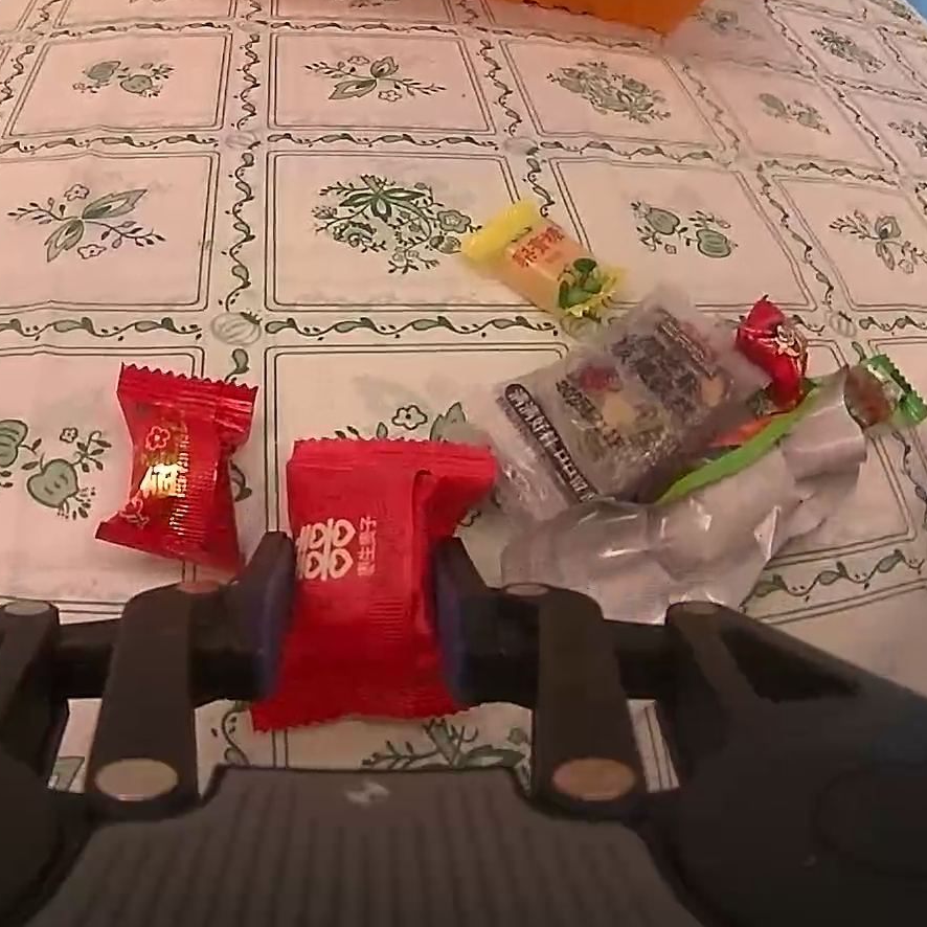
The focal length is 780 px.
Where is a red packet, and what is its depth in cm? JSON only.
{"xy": [377, 542], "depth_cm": 14.4}
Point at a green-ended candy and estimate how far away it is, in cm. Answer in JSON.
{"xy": [883, 397], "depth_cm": 20.0}
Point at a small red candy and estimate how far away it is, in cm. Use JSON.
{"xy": [176, 475], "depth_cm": 16.4}
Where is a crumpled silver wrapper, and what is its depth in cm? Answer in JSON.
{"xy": [680, 533], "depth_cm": 16.3}
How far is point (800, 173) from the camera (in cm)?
29.1
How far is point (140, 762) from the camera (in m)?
0.062
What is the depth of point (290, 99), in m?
0.285
